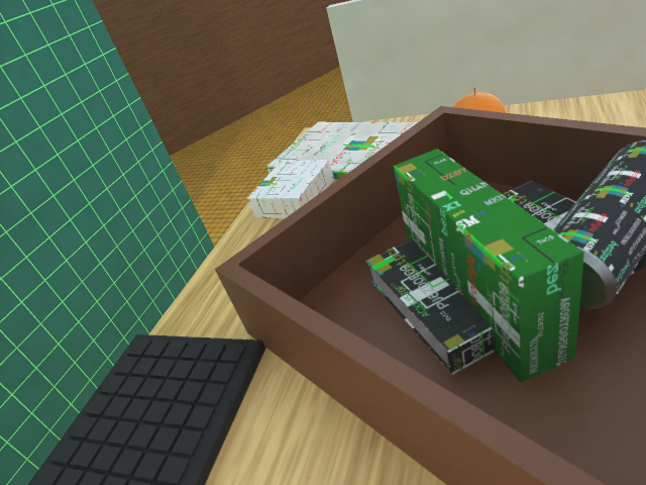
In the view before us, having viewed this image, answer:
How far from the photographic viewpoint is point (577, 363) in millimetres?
305

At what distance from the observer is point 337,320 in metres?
0.391

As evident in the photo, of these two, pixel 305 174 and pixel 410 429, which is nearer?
pixel 410 429

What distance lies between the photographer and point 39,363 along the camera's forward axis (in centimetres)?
66.0

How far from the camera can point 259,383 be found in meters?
0.363

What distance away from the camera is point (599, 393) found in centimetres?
28.6

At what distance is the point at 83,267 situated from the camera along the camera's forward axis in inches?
28.54

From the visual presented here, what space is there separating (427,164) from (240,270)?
0.552 ft

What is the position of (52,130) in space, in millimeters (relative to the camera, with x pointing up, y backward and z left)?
(161, -680, 390)

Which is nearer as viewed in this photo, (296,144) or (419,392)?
(419,392)

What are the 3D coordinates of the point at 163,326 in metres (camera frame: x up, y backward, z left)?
(-0.080, -0.448, 0.153)

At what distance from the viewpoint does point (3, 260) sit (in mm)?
615

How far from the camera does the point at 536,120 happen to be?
1.388 ft

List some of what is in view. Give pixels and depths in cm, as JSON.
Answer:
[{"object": "box", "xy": [290, 187], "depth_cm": 54.2}, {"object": "can", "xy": [610, 225], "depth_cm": 29.1}]

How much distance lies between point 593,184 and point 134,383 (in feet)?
1.236

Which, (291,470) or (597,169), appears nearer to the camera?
(291,470)

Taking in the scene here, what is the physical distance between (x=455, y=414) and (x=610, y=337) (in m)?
0.160

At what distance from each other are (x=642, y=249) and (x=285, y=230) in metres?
0.250
